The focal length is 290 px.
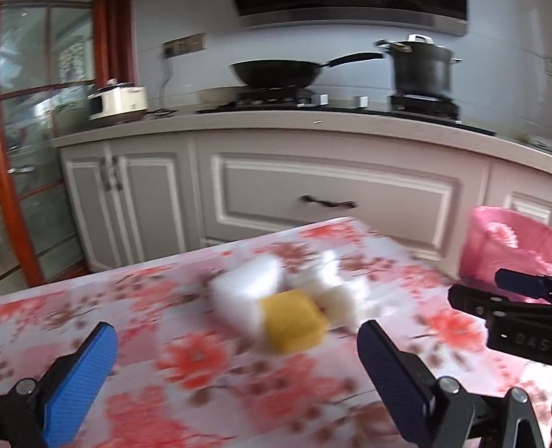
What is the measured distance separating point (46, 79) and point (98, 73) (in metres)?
0.31

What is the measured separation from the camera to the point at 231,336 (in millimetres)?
278

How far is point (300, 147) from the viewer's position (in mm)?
652

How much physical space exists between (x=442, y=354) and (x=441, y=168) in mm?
435

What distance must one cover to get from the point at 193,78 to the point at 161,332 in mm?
1309

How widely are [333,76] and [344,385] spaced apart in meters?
1.13

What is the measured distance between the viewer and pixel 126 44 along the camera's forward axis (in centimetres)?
124.7

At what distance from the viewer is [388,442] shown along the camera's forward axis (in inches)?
6.57

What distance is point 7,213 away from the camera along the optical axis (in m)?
0.87

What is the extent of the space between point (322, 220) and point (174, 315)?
476 millimetres

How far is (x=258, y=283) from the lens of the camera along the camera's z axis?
0.29m

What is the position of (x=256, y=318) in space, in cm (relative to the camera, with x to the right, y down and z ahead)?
(-1.7, 8.8, 26.3)

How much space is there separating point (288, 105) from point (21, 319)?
754 millimetres

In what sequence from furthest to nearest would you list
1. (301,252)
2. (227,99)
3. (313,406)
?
(227,99) → (301,252) → (313,406)

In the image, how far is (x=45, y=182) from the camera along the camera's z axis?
3.629 ft

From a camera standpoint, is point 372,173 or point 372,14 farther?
point 372,14

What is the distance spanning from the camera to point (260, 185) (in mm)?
731

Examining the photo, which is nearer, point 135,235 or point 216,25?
point 135,235

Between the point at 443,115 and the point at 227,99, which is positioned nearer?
the point at 443,115

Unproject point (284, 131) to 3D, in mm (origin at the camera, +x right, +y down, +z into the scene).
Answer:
(23, -211, 649)

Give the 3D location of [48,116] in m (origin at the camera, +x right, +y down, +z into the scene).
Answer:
(-1.089, -0.564, 1.046)

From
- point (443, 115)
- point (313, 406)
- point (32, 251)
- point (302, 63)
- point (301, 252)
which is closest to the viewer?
point (313, 406)

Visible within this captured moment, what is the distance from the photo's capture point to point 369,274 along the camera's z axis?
38.6 centimetres
